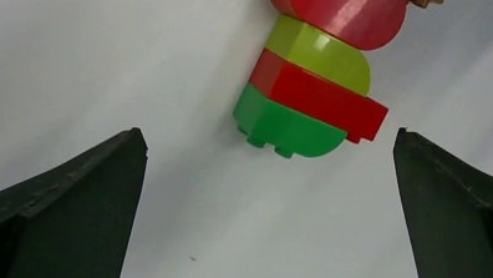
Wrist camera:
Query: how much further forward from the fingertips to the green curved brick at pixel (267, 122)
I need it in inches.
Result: 1.9
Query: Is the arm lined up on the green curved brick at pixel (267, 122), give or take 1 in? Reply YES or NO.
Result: NO
